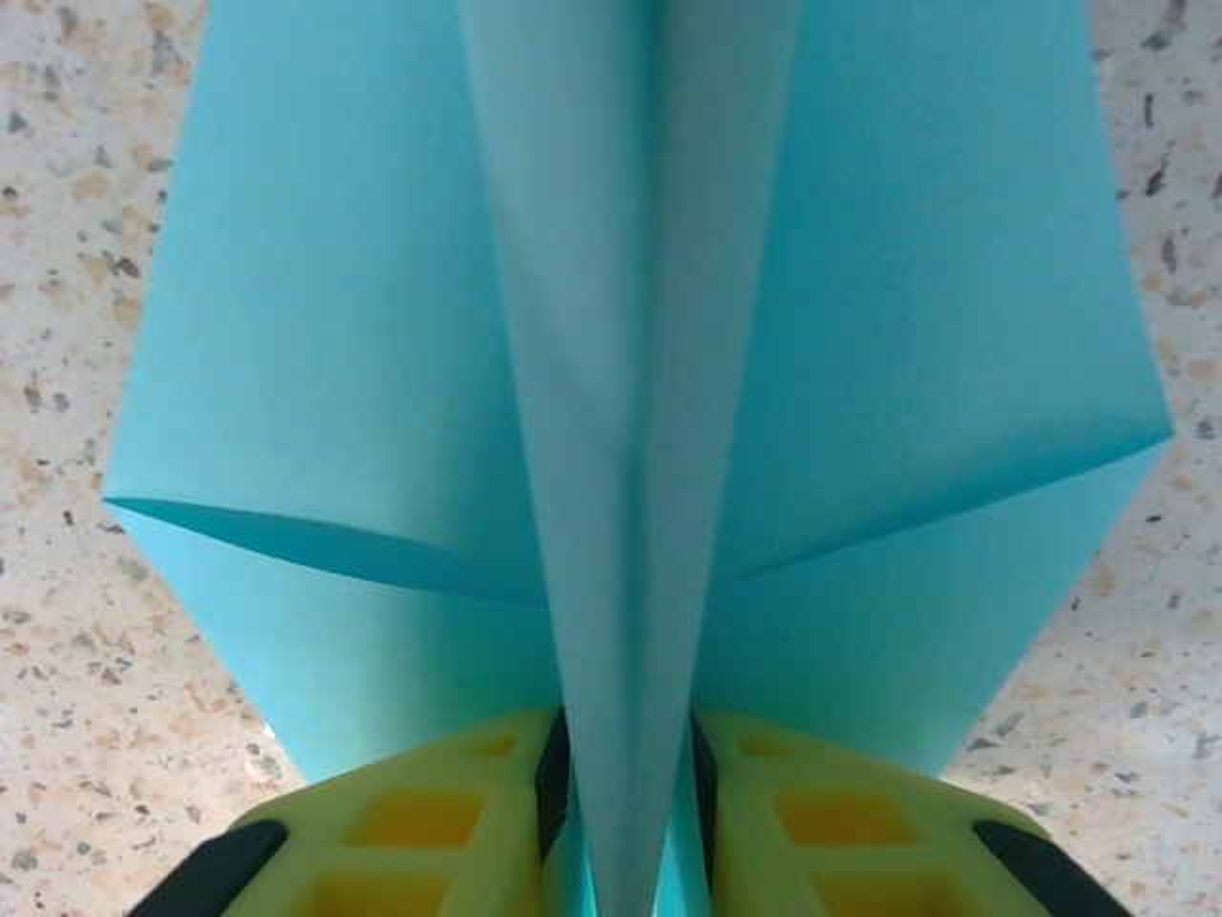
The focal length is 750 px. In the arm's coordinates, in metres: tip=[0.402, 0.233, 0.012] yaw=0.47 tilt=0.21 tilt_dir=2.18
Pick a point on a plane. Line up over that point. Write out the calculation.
Plane: at (384, 325)
Going straight down, the gripper lands at: (624, 743)
Error right in the picture ≈ -0.024 m
Error up in the picture ≈ 0.052 m
Picture right, in the arm's axes = (cos(yaw), sin(yaw)) = (cos(0.47), sin(0.47)) = (0.892, 0.453)
Picture up, in the arm's axes = (-sin(yaw), cos(yaw)) = (-0.453, 0.892)
Move = error right × picture right + error up × picture up = -0.024 × (0.892, 0.453) + 0.052 × (-0.453, 0.892) = (-0.045, 0.036) m
Goal = tip + move = (0.402, 0.233) + (-0.045, 0.036) = (0.357, 0.269) m
Distance to move = √((-0.045)² + 0.036²) = 0.058 m
Already lined up (within 0.02 m)? 0.058 ≥ 0.02, so no
